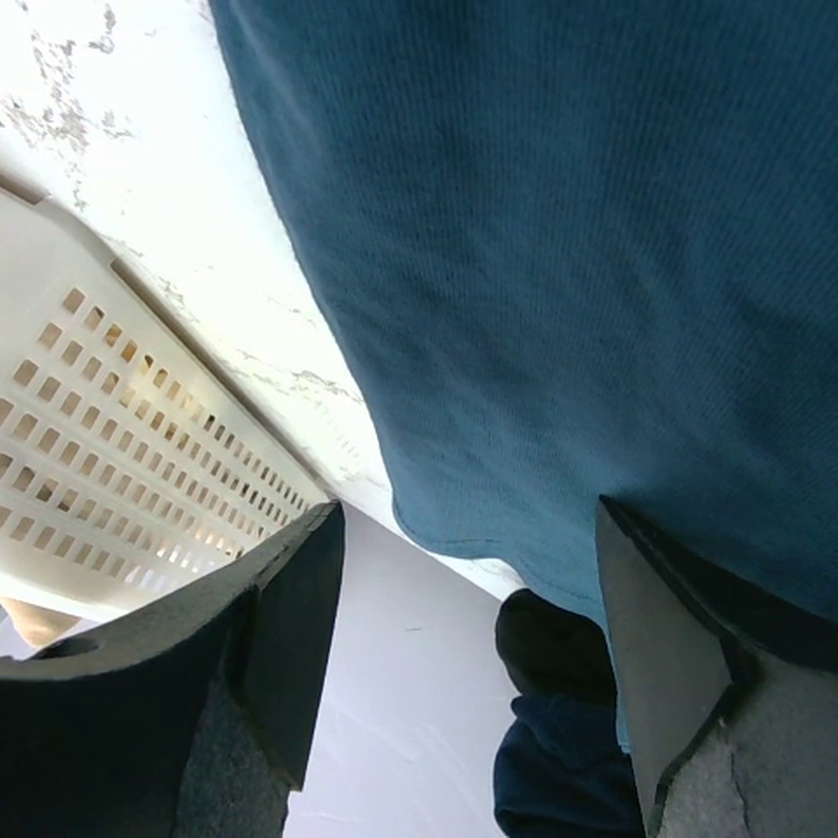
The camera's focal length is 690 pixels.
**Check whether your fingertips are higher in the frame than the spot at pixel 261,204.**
No.

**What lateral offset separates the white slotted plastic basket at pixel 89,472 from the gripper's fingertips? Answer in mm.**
Left: 137 mm.

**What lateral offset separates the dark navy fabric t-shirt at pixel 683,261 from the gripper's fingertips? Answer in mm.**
Right: 23 mm.

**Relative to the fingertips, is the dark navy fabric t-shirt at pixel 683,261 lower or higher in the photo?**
Higher.

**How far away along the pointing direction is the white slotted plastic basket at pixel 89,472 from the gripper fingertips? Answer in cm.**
6.0 cm.

